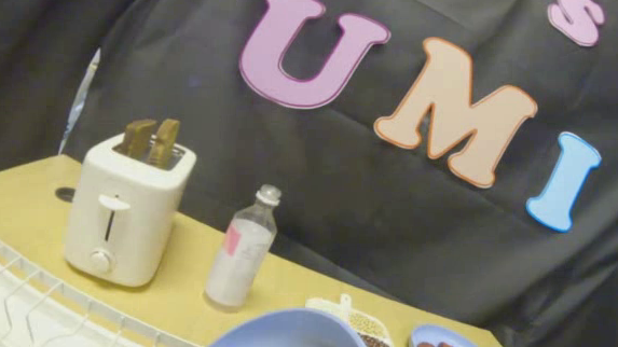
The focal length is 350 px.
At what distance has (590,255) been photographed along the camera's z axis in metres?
0.796

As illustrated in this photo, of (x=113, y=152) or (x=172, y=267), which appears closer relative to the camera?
(x=113, y=152)

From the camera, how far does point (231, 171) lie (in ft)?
2.794

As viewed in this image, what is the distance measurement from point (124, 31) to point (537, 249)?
1.349m

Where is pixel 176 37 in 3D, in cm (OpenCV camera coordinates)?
(-35.6, -41.3, 80.8)

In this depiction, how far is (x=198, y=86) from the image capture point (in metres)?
0.826

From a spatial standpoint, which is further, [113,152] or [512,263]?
[512,263]

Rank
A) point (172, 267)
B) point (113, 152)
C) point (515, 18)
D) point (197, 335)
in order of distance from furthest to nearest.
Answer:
point (515, 18) → point (172, 267) → point (113, 152) → point (197, 335)

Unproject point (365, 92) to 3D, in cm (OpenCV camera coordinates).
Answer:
(12.5, -22.5, 81.7)

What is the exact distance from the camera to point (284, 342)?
20.1cm

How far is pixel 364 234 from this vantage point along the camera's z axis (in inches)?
33.61

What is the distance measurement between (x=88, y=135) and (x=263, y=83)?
52.1 centimetres

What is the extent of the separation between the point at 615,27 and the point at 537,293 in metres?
1.078

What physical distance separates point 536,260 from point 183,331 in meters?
0.900

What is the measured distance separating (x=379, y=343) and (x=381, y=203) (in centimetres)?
41.5

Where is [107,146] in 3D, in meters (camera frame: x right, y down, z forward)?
(-0.303, -0.060, 0.467)

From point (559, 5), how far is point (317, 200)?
989mm

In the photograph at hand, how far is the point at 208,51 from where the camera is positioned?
81.4 cm

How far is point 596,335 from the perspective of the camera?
704 millimetres

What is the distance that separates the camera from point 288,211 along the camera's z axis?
2.826 ft

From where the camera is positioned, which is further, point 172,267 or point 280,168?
point 280,168

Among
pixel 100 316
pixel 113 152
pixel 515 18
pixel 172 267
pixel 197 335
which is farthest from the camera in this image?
pixel 515 18

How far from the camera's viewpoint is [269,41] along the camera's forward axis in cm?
80.8
